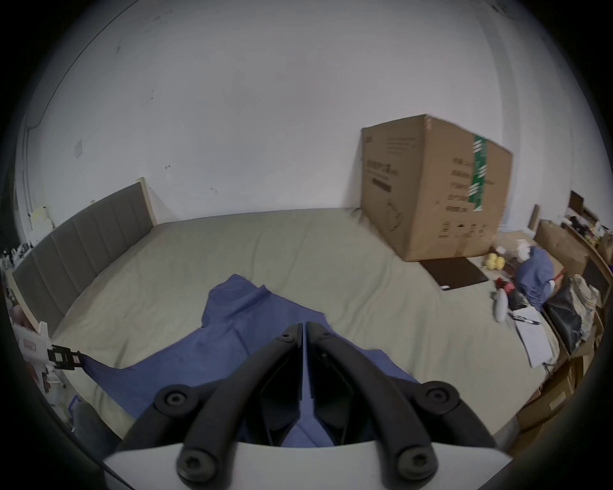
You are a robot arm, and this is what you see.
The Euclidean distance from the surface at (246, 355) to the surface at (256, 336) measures 2.0 in.
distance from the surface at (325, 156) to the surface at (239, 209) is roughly 24.1 in
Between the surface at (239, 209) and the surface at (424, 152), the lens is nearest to the surface at (424, 152).
